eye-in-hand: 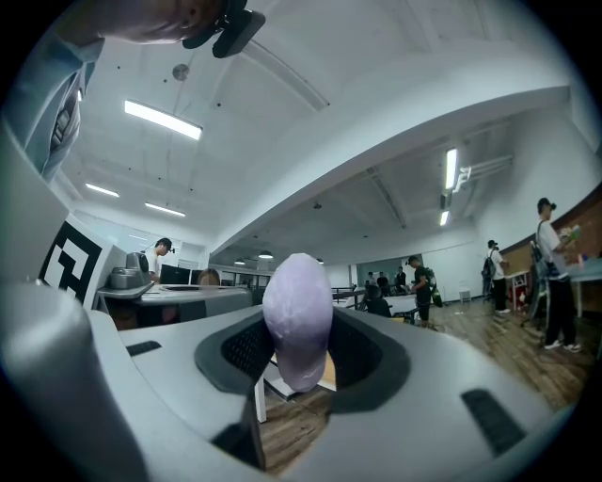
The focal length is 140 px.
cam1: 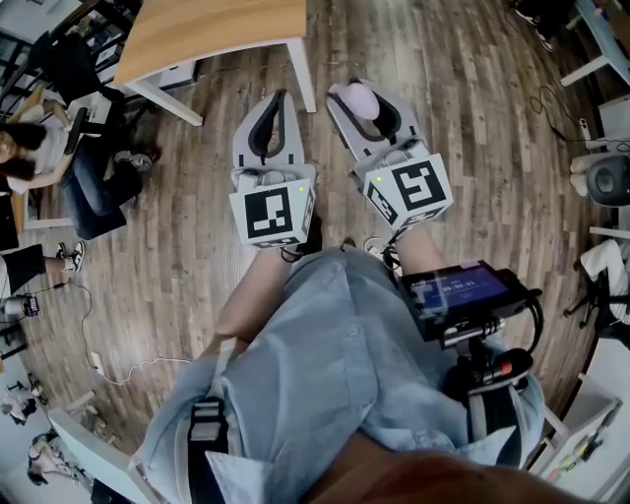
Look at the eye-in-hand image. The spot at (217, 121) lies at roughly 1.84 meters from the camera.
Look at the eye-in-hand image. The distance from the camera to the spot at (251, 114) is 1.80 meters.
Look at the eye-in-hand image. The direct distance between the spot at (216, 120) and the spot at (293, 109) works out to 1.35 meters.
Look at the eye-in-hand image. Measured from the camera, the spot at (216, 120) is 1.82 meters away.
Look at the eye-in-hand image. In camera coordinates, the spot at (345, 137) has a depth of 1.19 meters.
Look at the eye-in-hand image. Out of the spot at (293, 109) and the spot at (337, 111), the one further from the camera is the spot at (293, 109).
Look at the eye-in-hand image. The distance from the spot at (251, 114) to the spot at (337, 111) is 1.42 meters.
